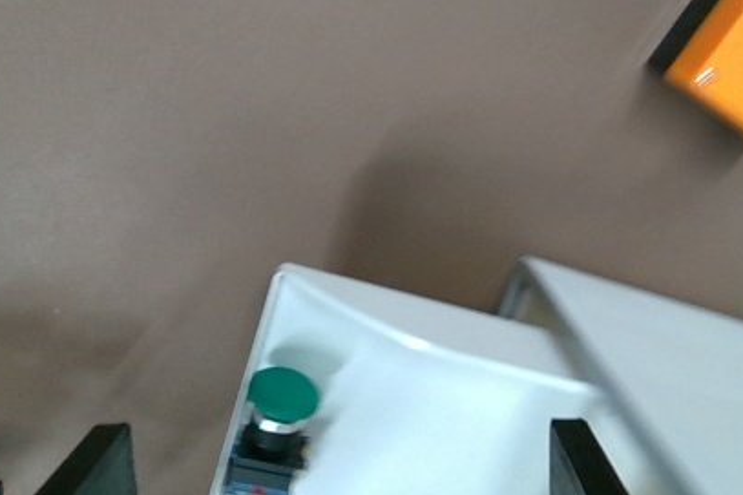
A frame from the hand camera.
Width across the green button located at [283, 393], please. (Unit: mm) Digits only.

34

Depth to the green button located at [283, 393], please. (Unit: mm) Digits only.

351

